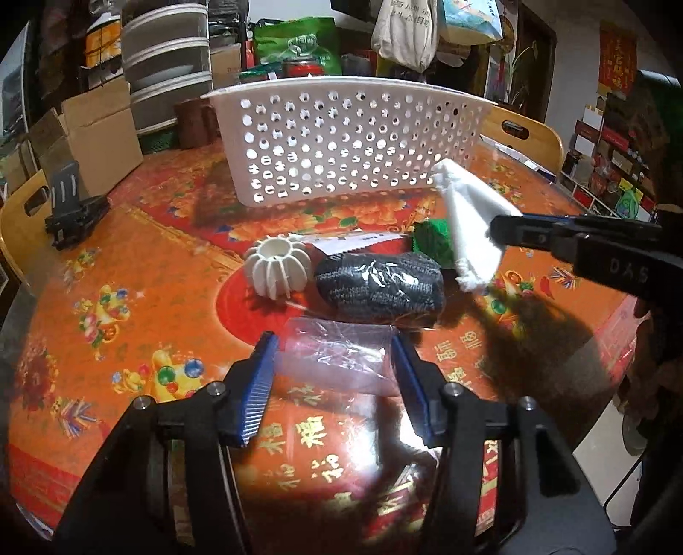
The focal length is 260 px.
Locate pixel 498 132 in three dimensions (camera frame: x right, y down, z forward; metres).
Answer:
(0.544, -0.453, 0.658)

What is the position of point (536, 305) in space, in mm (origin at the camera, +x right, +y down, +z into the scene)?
(165, 29, 166)

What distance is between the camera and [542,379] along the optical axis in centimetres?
12.1

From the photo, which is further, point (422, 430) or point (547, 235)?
point (547, 235)

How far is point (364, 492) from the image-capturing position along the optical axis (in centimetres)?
8.8

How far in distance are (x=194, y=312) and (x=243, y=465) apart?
0.108 meters

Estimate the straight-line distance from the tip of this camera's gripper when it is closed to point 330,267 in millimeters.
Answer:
37

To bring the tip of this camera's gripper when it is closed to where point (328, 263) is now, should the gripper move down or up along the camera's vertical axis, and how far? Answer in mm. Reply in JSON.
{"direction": "up", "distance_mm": 38}

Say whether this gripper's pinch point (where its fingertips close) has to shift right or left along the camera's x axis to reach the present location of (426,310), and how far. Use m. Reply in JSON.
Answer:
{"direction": "right", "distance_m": 0.047}

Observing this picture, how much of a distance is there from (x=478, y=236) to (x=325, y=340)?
4.51 inches

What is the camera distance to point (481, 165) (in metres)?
0.392

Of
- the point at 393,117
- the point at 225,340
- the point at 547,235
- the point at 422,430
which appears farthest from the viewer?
the point at 393,117

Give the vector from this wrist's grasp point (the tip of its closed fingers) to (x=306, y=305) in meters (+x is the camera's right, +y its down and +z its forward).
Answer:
(-0.018, -0.011, 0.040)

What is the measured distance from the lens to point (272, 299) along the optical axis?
0.522ft

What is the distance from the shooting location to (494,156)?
450 mm

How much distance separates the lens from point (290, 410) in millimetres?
120

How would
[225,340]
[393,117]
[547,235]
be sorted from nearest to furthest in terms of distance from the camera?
[547,235]
[225,340]
[393,117]

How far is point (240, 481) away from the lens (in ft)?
0.291

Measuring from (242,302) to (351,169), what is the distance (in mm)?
153

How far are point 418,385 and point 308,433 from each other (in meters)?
0.066

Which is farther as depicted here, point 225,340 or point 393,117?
point 393,117

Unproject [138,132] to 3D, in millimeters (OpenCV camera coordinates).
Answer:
(-482, -336, 446)

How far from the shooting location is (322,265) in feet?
0.457

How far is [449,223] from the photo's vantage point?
159 millimetres

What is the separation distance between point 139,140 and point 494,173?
78.4 centimetres

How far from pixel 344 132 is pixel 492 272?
160 millimetres
